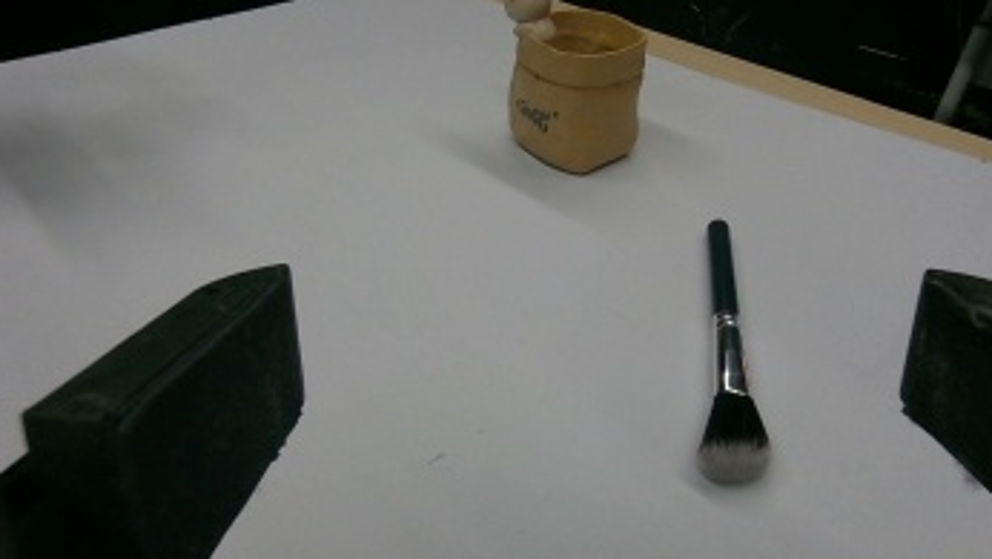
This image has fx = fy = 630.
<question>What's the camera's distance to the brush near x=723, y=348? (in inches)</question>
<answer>10.3</answer>
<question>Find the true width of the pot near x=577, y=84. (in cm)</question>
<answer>7.7</answer>
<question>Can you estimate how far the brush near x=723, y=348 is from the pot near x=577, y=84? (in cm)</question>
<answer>16.7</answer>
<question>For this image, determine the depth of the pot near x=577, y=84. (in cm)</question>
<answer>34.6</answer>
